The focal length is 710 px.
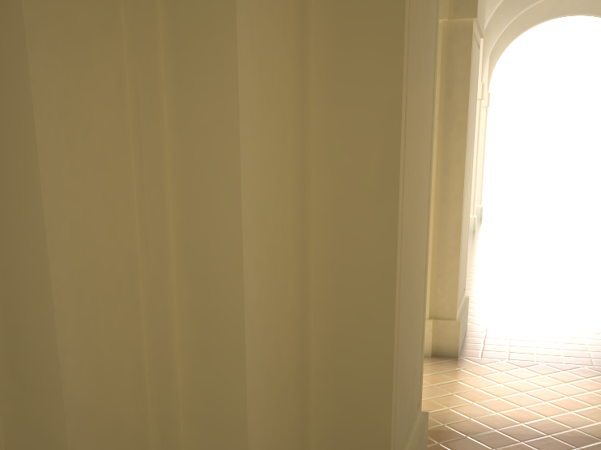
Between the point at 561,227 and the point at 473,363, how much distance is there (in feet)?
49.6

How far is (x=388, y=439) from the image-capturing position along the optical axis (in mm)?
3745

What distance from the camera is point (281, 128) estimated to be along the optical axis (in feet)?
10.6

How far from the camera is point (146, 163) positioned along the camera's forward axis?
8.80 feet

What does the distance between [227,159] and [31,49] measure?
2.81 ft

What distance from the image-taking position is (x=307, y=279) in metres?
3.70

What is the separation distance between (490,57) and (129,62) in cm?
2256

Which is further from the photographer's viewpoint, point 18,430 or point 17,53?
point 18,430

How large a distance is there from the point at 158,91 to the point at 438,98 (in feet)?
18.0

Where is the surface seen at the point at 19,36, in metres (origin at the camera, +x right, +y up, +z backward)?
(-0.79, 0.52, -2.11)

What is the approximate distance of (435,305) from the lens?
26.7 ft

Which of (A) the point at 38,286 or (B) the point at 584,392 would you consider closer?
(A) the point at 38,286

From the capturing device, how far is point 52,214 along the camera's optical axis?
7.18 feet

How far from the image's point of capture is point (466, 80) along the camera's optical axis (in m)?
7.83

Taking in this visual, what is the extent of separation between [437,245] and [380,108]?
4.67 meters

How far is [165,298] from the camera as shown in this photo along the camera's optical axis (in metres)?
2.82

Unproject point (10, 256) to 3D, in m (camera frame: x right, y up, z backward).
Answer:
(-0.90, -0.10, -2.20)

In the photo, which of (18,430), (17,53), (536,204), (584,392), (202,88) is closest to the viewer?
(17,53)

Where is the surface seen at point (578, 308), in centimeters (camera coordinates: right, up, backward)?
(412, -124, -1054)

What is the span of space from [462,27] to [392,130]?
464 centimetres

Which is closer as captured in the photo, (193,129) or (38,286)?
(38,286)

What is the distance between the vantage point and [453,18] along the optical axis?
25.5 ft

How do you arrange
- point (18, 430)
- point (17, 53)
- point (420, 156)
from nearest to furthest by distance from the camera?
point (17, 53), point (18, 430), point (420, 156)
